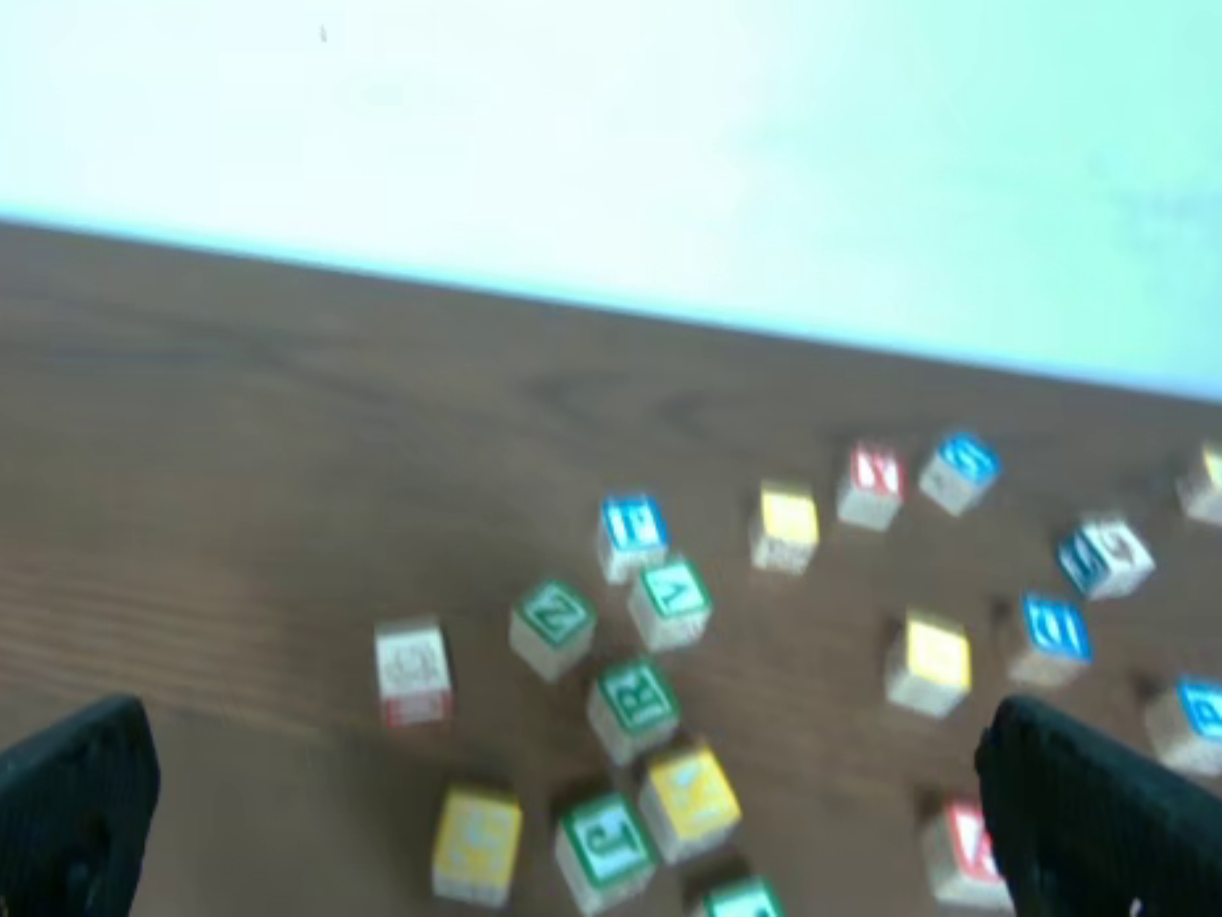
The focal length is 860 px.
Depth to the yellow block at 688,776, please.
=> Estimated at 0.363 metres.
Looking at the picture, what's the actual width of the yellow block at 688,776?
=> Looks like 0.030 metres.
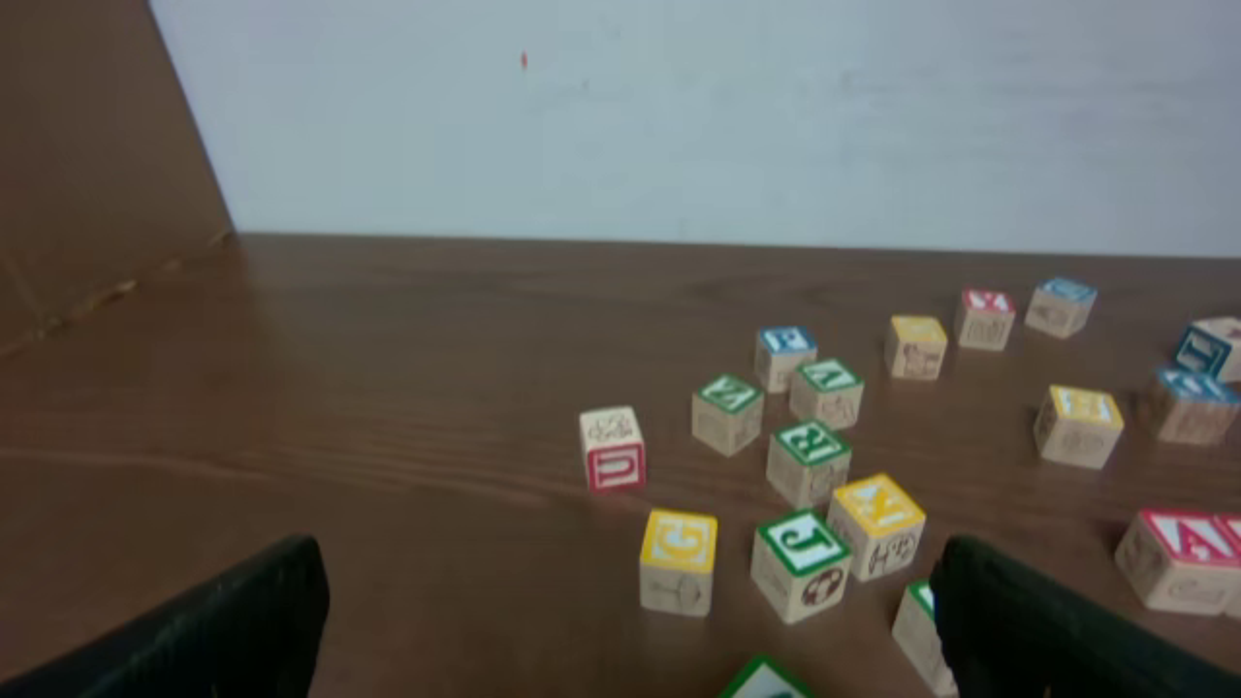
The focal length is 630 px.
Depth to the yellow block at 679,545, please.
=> Estimated at 0.263 metres.
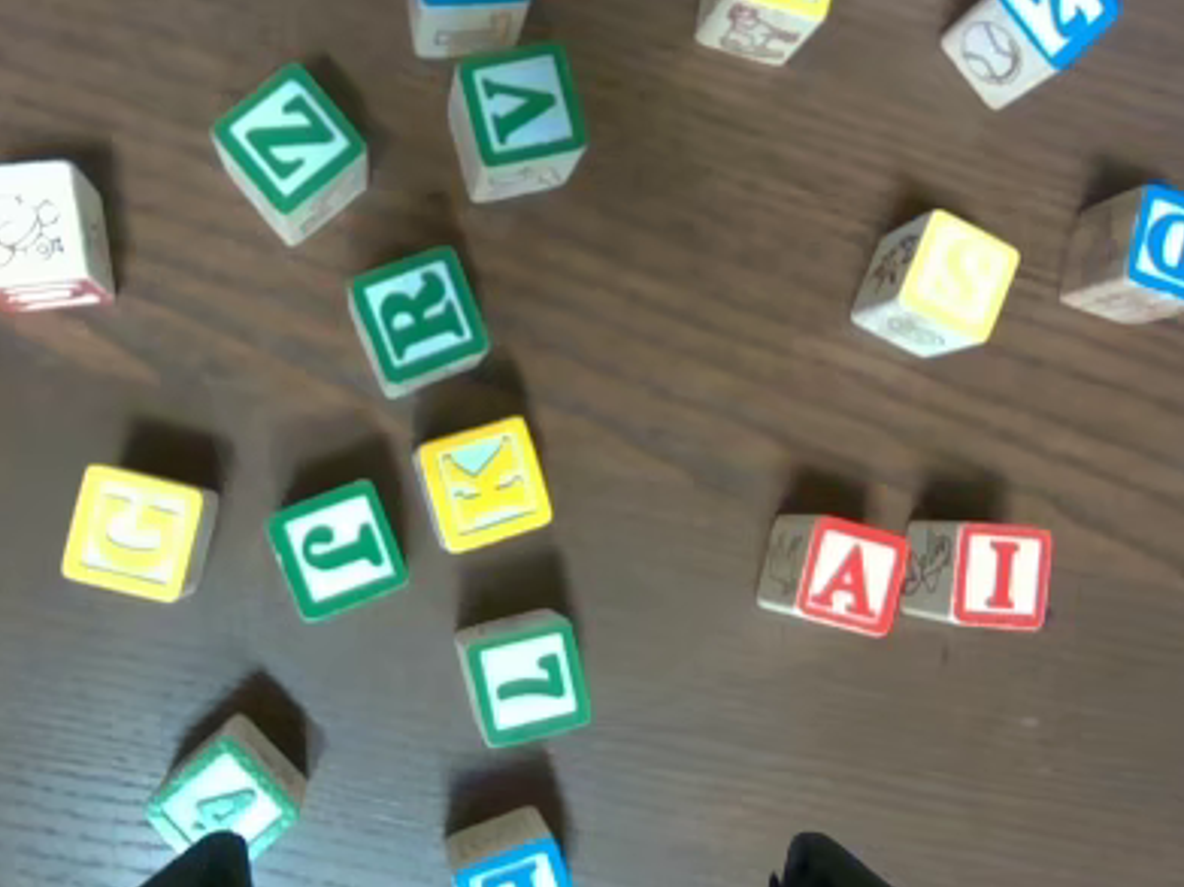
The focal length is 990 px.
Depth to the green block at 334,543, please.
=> Estimated at 0.258 metres.
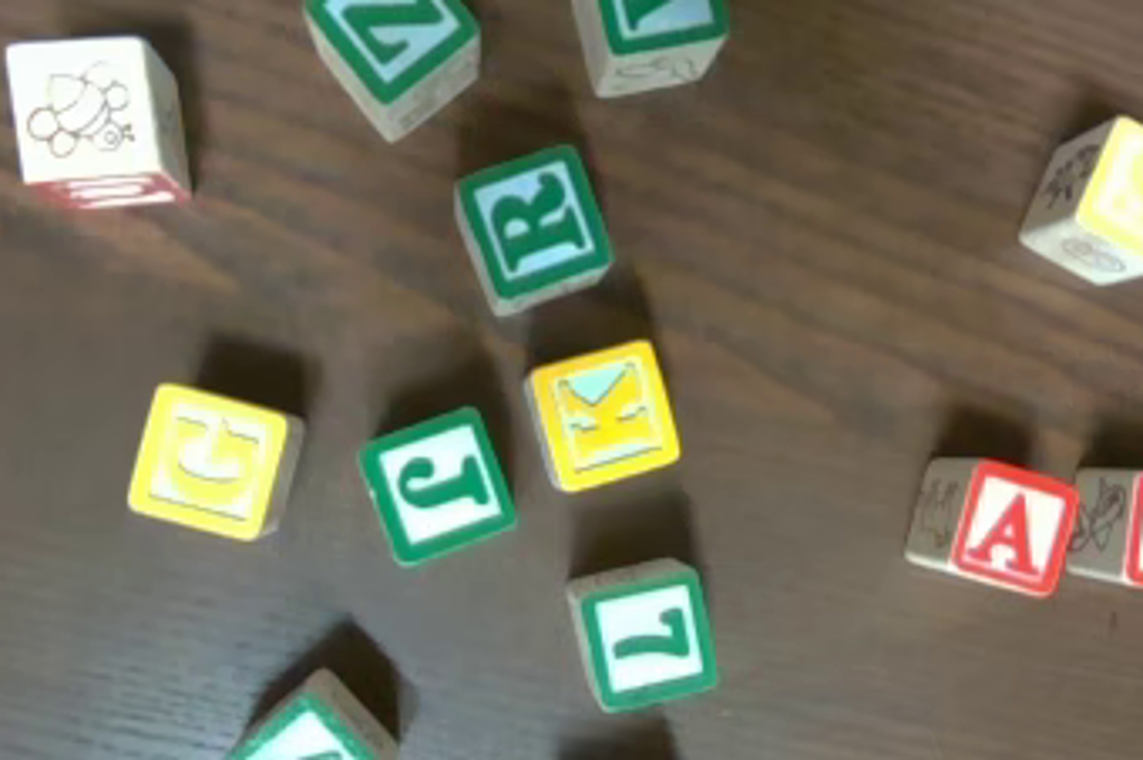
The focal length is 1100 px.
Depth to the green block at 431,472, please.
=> Estimated at 0.254 metres.
